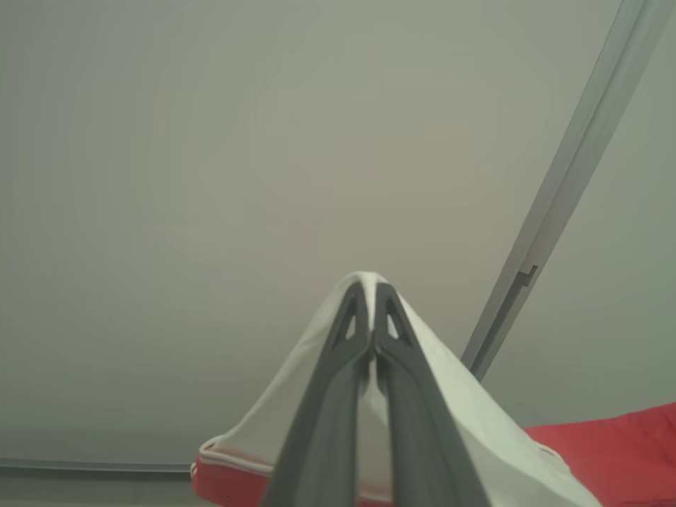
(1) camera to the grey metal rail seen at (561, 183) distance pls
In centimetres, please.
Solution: 42.1
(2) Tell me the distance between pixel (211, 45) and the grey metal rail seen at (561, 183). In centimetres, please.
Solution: 43.0
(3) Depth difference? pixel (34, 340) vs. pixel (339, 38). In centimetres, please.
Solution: 8.2
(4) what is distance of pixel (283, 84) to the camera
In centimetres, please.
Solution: 35.3
